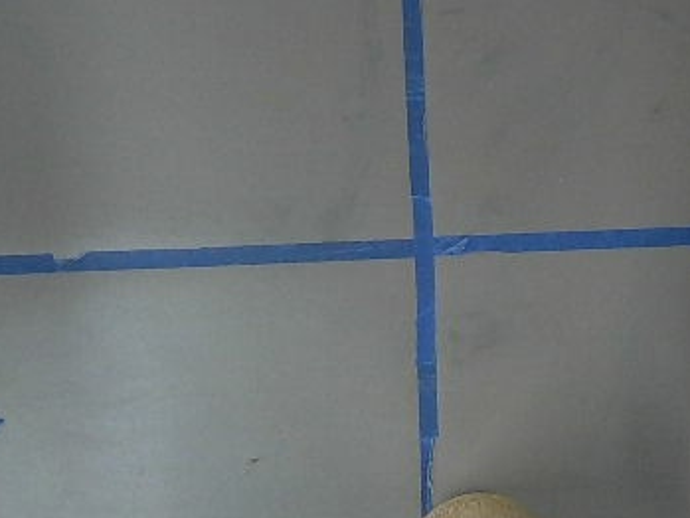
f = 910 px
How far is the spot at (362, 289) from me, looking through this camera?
I'd estimate 481 mm.
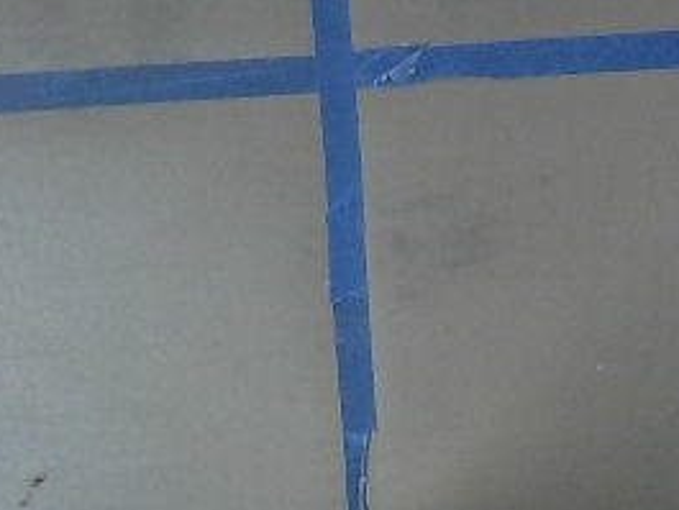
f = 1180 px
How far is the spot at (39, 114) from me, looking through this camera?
I'd estimate 327 mm.
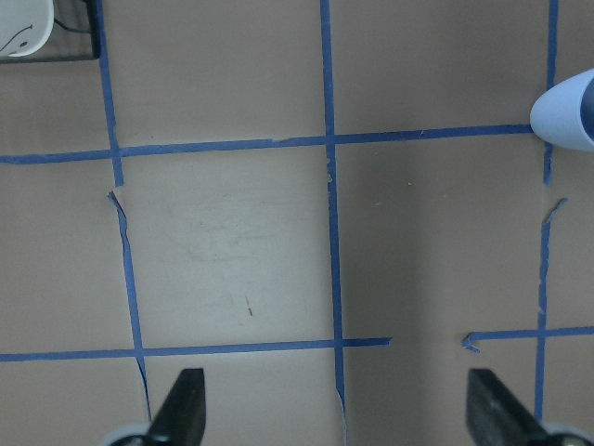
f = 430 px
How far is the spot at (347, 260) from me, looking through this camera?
I'd estimate 503 mm.
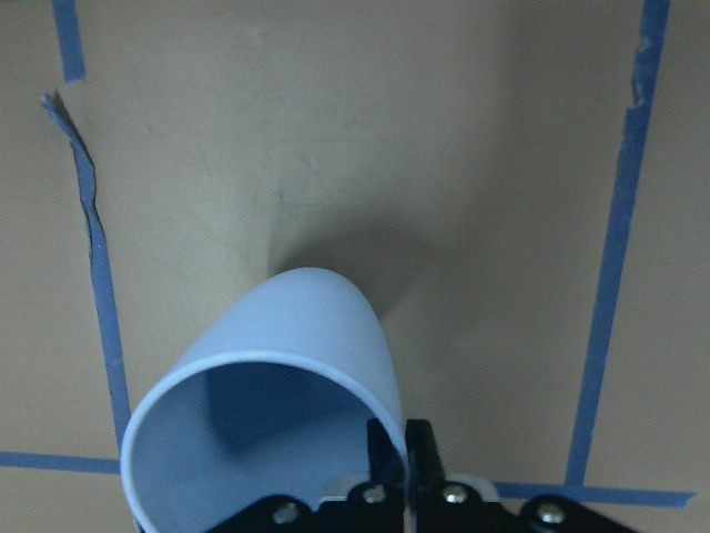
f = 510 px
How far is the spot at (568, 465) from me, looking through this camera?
I'd estimate 288 mm.
